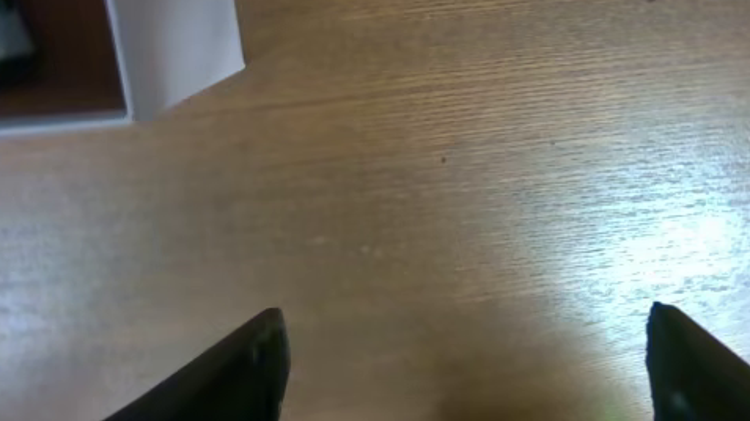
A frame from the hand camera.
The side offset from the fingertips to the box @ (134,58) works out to 3 in left.
